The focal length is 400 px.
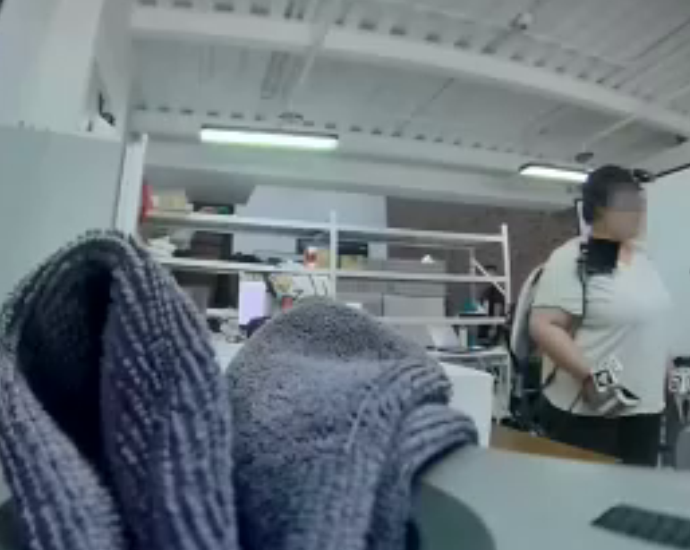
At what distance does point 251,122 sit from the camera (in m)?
3.786

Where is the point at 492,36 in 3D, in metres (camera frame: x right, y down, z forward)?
(1.159, -1.657, 2.680)

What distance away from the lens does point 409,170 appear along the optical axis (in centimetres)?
471.1

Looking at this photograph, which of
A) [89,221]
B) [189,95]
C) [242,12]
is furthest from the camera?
[189,95]

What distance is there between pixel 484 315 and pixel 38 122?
171.64 inches

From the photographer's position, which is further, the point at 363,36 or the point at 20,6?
the point at 363,36

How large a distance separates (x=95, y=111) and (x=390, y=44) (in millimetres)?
2032

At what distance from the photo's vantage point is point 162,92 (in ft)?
10.232

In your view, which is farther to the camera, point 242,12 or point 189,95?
point 189,95

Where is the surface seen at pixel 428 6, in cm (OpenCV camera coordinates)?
(63.3, -169.6, 234.8)

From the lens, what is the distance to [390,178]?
4615mm

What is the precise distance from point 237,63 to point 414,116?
1.903 metres

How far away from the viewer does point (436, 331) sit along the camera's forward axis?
4.023m

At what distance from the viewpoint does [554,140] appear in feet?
15.051

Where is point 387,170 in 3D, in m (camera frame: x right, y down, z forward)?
(0.516, -1.173, 4.615)

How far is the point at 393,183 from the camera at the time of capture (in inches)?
181.92

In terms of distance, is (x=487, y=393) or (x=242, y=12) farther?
(x=242, y=12)

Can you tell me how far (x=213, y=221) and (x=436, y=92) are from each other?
91.76 inches

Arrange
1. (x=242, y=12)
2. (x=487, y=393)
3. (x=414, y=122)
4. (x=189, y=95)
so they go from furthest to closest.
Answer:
(x=414, y=122) > (x=189, y=95) > (x=242, y=12) > (x=487, y=393)

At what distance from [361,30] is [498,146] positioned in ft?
9.128

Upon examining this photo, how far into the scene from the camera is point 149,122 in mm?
3439

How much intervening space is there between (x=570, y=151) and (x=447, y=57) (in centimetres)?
287.3

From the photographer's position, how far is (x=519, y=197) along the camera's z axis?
5.298 m
